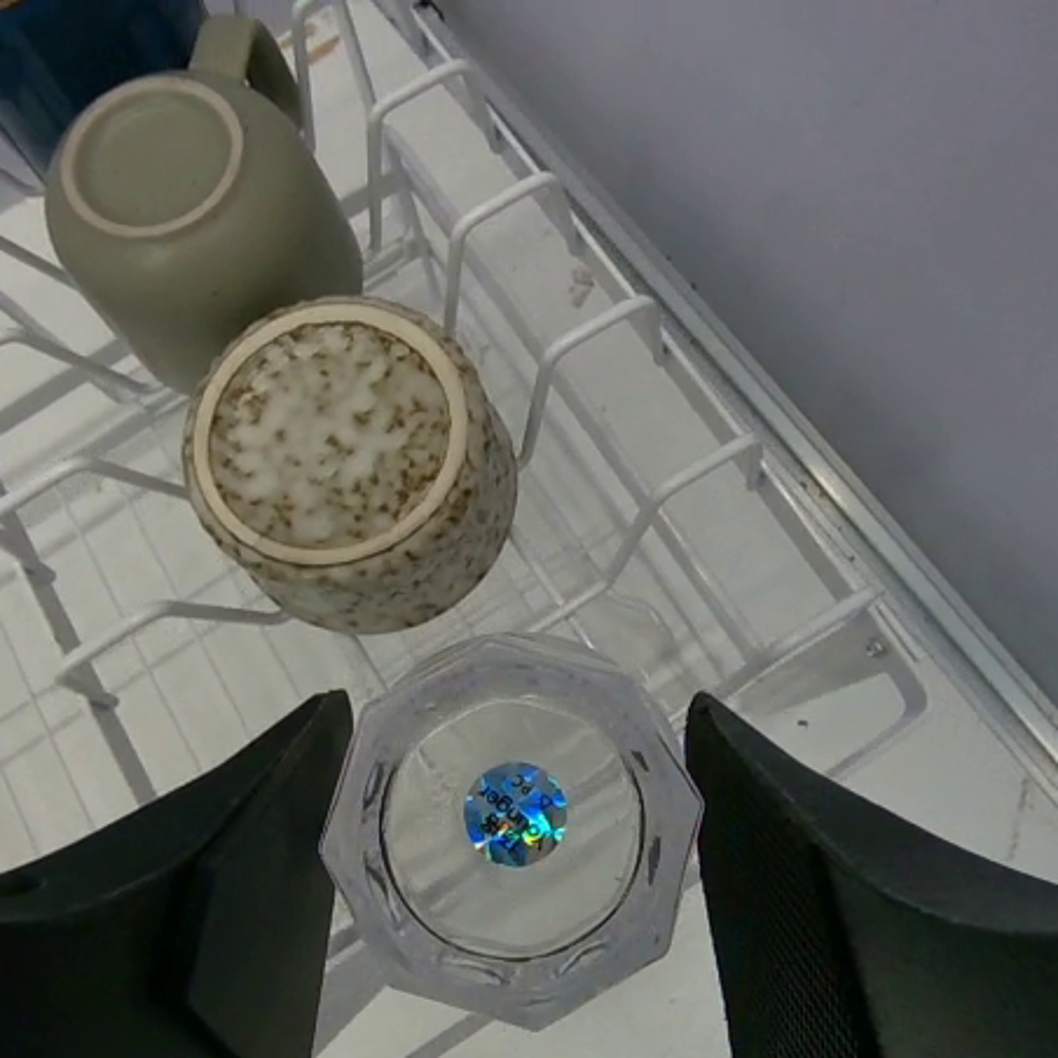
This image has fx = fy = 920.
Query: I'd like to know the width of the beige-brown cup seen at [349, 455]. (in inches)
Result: Just about 3 inches.
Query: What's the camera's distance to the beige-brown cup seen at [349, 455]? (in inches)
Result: Estimated at 7 inches.
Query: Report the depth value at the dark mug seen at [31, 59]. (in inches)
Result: The camera is 8 inches from the dark mug seen at [31, 59].
